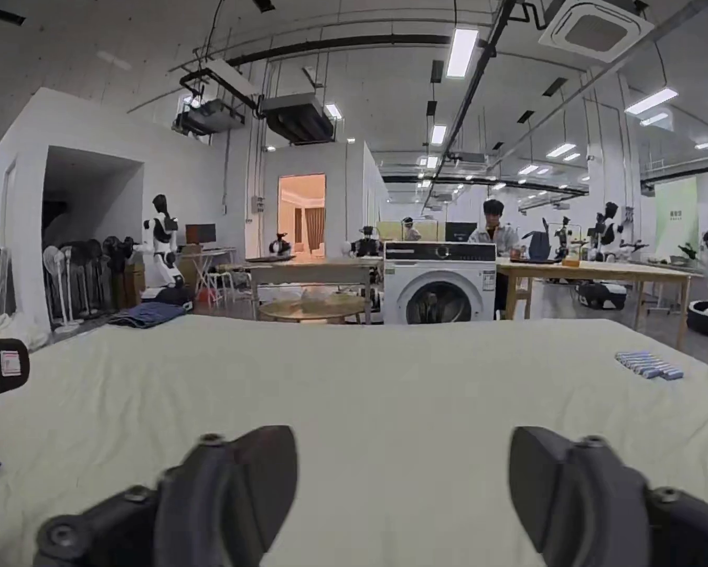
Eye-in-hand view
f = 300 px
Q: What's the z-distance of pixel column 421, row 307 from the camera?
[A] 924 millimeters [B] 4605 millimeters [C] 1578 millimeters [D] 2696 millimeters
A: C
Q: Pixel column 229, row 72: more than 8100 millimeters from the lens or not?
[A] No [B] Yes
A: A
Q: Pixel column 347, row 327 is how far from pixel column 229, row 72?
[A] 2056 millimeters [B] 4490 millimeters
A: B
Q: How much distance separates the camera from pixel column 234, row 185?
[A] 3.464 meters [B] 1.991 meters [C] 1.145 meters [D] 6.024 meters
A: D
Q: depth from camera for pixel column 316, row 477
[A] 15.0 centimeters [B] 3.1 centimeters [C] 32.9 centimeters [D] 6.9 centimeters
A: C
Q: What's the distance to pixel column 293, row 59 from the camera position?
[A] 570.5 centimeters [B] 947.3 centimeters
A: A
